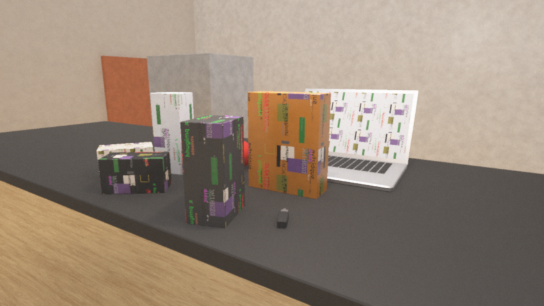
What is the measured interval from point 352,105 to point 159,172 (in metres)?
0.58

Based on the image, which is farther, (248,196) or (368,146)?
(368,146)

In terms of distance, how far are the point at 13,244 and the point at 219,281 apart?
120.0 cm

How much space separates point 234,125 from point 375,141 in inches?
20.40

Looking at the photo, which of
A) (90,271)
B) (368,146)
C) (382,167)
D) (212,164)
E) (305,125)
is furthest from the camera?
(90,271)

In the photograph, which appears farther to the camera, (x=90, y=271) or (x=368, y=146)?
(x=90, y=271)

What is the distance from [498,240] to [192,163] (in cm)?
47.1

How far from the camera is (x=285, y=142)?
642mm

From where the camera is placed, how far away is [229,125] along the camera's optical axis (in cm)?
50.1

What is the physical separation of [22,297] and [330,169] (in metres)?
1.39

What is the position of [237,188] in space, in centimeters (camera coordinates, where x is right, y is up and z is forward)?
(-5.9, -6.1, 55.3)

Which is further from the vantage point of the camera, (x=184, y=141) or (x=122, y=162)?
(x=122, y=162)

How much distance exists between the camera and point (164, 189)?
2.174 ft

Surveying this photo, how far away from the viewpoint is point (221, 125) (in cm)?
47.2

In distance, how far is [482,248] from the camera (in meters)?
0.45

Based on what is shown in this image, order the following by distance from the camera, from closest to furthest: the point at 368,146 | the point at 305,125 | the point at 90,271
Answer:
1. the point at 305,125
2. the point at 368,146
3. the point at 90,271

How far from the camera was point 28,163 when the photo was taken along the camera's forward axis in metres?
0.90

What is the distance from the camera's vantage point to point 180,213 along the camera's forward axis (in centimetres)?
56.4

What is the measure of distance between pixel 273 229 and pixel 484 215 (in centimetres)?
37.0

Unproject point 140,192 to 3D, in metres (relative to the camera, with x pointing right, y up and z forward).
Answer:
(-0.269, -0.080, 0.659)

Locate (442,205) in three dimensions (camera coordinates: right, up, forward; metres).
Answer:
(0.320, -0.098, 0.605)

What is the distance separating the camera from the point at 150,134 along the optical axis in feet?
4.47

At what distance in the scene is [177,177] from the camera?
2.523 ft
